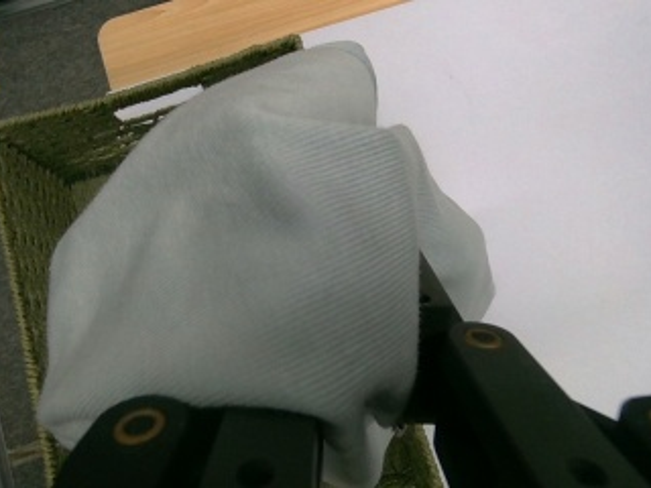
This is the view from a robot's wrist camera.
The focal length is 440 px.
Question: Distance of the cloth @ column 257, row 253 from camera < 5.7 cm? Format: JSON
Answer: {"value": false}

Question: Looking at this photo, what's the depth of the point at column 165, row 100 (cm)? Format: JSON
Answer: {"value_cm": 43.9}

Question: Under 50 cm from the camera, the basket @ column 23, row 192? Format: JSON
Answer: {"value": true}

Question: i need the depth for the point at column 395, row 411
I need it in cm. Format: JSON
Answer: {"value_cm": 7.6}

